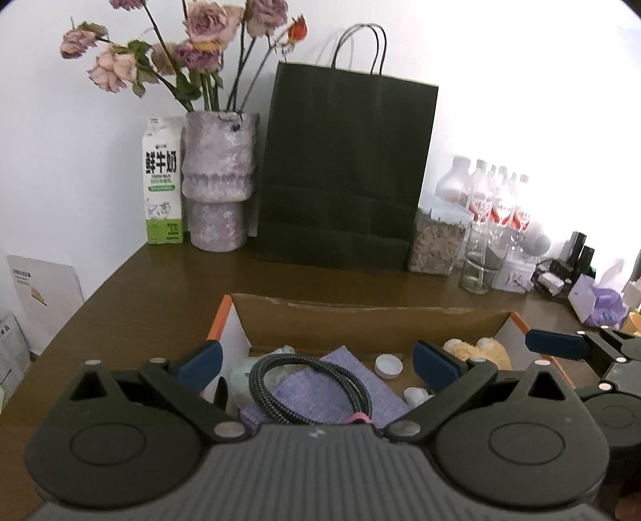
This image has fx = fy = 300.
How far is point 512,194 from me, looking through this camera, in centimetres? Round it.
53

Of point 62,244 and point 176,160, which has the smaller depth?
point 176,160

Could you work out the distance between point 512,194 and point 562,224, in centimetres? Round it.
25

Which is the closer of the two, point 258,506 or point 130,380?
point 258,506

